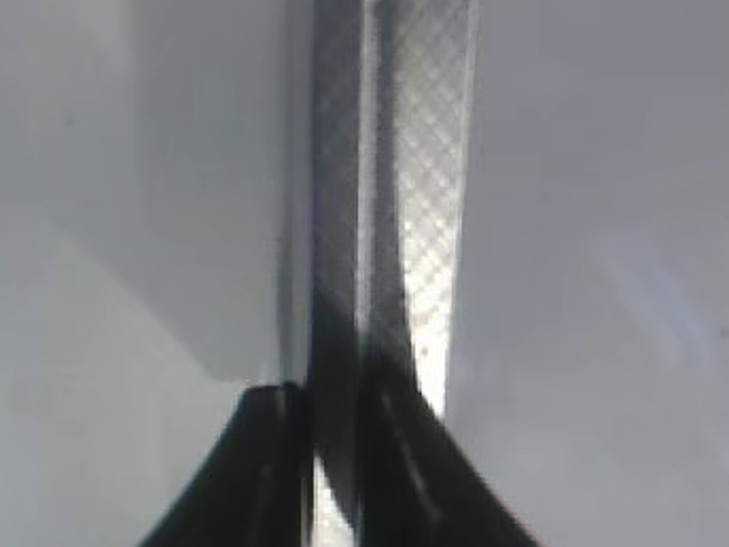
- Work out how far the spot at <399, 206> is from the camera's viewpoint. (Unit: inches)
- 4.5 in
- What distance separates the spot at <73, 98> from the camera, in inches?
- 4.2 in
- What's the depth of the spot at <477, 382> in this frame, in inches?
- 5.1 in
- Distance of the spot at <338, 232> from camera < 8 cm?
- No
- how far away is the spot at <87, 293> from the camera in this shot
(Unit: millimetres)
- 122 mm
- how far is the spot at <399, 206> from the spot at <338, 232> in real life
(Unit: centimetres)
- 0.7 cm
